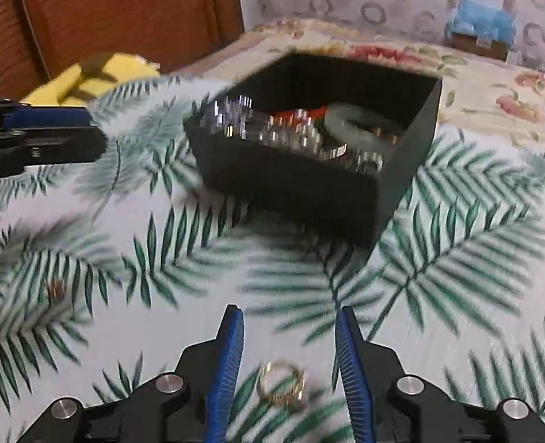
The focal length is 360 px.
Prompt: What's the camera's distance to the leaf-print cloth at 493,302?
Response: roughly 15.6 cm

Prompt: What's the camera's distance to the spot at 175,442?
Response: roughly 6.3 cm

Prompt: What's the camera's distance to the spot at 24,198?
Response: roughly 29.0 cm

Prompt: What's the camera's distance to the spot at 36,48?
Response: roughly 70.8 cm

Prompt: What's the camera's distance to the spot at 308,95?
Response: roughly 28.4 cm

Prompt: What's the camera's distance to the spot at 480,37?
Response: roughly 139.4 cm

